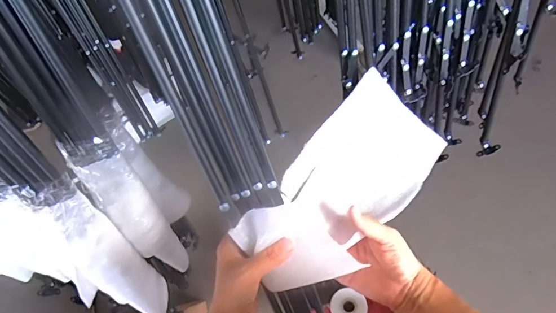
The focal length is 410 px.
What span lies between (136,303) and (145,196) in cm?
13.4

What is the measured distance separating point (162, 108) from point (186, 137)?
3.01 inches

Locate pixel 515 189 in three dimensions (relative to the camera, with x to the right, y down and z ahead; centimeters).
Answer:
(72.0, 10.0, 125.2)

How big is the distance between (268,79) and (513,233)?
2.906 feet

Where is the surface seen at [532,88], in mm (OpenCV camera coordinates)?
(789, -209, 1284)

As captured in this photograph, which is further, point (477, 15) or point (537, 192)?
point (537, 192)

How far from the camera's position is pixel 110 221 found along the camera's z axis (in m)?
0.476

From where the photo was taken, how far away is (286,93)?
4.429 feet

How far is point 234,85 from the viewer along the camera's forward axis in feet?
2.586

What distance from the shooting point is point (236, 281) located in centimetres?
38.0

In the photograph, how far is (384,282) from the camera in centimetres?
41.5

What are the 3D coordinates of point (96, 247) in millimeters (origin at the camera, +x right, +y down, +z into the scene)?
(-202, 102, 461)

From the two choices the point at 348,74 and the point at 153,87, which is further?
the point at 153,87

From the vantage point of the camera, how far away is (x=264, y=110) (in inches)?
32.67

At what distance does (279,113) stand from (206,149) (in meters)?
0.557

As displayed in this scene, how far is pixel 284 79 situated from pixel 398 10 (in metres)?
0.709

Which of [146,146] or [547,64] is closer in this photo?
[146,146]

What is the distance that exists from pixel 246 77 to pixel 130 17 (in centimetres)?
22.7

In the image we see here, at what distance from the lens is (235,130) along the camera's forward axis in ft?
2.767

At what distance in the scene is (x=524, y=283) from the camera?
1.223 meters

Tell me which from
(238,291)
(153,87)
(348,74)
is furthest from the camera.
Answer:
(153,87)

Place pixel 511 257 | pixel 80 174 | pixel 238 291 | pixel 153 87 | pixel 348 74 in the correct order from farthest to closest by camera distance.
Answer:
1. pixel 511 257
2. pixel 153 87
3. pixel 348 74
4. pixel 80 174
5. pixel 238 291

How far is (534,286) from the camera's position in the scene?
1218 millimetres
